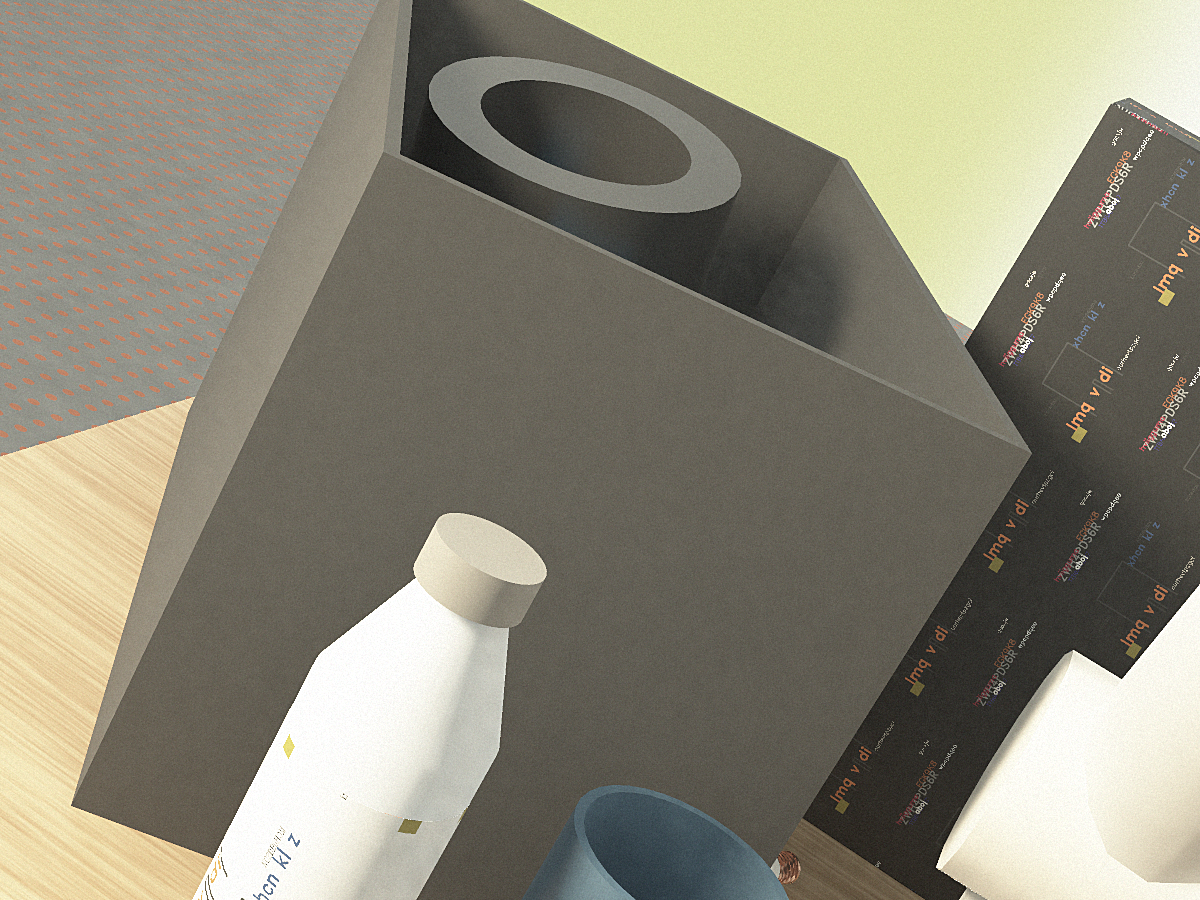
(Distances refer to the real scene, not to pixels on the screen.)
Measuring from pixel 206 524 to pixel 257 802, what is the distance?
0.091 meters

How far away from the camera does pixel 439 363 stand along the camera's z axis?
1.853 ft

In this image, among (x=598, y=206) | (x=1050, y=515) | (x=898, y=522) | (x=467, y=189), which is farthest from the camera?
(x=1050, y=515)

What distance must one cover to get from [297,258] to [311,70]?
3721 millimetres

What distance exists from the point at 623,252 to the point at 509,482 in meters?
0.132

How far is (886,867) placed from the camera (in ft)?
2.695

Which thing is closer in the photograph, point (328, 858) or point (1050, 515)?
point (328, 858)

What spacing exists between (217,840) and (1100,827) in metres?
0.261

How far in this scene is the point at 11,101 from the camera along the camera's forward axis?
3.254 m

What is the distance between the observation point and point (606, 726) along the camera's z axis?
61.4 centimetres

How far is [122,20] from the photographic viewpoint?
12.932ft

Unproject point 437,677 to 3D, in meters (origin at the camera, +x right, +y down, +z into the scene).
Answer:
(-0.039, 0.055, 0.503)

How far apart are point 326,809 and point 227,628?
10.0 cm

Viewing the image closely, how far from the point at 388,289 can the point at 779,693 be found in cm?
16.9

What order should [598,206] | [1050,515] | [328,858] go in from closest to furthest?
[328,858] < [598,206] < [1050,515]

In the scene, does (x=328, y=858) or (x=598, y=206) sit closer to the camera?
(x=328, y=858)

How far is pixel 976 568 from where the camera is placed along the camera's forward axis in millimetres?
786

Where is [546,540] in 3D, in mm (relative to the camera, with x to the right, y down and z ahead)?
(-15, 26, 588)

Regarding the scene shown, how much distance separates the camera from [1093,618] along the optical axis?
775 millimetres

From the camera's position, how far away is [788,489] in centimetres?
58.7

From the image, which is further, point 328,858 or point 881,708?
point 881,708

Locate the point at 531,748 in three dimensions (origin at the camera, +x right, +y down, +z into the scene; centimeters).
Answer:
(-2.0, 8.8, 61.6)

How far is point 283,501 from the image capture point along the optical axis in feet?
1.897
